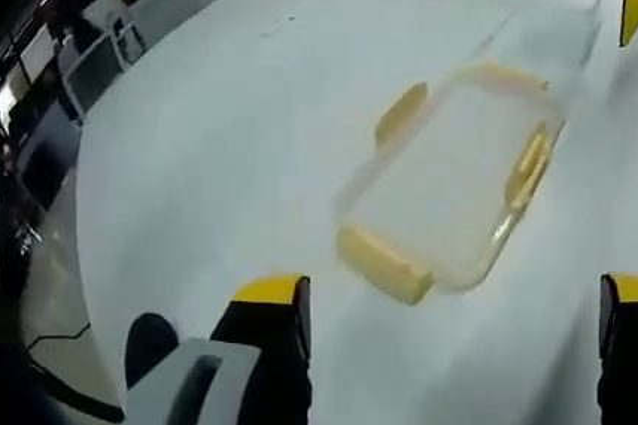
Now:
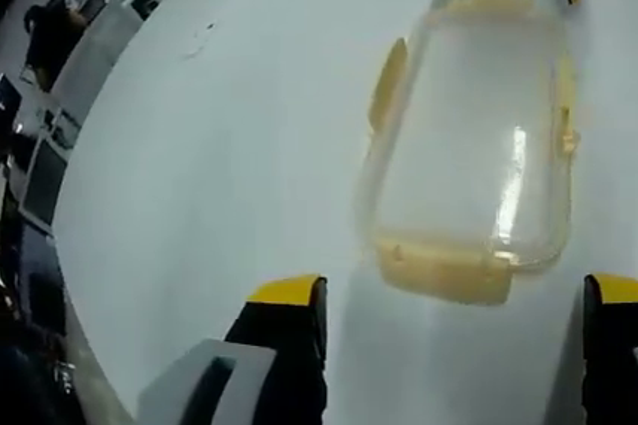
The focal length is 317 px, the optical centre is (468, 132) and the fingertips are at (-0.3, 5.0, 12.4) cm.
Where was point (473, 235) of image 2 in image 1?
[415, 246]
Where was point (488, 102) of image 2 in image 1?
[472, 152]
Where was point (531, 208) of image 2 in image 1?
[468, 240]
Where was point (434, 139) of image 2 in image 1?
[419, 167]
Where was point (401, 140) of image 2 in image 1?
[397, 161]
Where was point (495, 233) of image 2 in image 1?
[432, 250]
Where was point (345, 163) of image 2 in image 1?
[347, 162]
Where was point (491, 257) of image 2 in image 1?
[420, 265]
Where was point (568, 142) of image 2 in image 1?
[519, 200]
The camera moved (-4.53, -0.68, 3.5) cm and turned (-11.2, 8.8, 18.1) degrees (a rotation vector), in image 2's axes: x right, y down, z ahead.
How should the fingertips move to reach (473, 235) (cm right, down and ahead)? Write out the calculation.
Same point in image 1: (415, 246)
Lens distortion: small
Without the rotation = (415, 246) rotated by (11.2, -8.8, -18.1) degrees = (396, 201)
Parallax in x = 396 - 473 = -77 px
Pixels from centre = 396 - 468 = -72 px
Depth = (focal length * move right - pixels from centre * move ahead) / parallax = (317 * (-4.53) - (-72) * 3.5) / (-77) = (-1436.01 - (-252)) / (-77) = -1184.01 / (-77) = 15.4 cm
Right of the camera ≈ 0.2 cm
Down from the camera ≈ 5.2 cm
Offset = (right, down, depth) - fingertips = (0.2, 5.2, 15.4) - (-0.3, 5.0, 12.4) = (0.5, 0.2, 3.0) cm
Would closing now pinch that exact spot? no
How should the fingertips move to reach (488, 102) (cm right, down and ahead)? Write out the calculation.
Same point in image 1: (472, 152)
Lens distortion: small
Without the rotation = (472, 152) rotated by (11.2, -8.8, -18.1) degrees = (420, 96)
Parallax in x = 420 - 488 = -68 px
Pixels from centre = 420 - 468 = -48 px
Depth = (focal length * move right - pixels from centre * move ahead) / parallax = (317 * (-4.53) - (-48) * 3.5) / (-68) = (-1436.01 - (-168)) / (-68) = -1268.01 / (-68) = 18.6 cm
Right of the camera = (x - centre x) * depth / focal length = (488 - 468) * 18.6 / 317 = 1.2 cm
Down from the camera = (y - centre y) * depth / focal length = (102 - 132) * 18.6 / 317 = -1.8 cm
Offset = (right, down, depth) - fingertips = (1.2, -1.8, 18.6) - (-0.3, 5.0, 12.4) = (1.5, -6.8, 6.2) cm
Would closing now pinch that exact spot? no
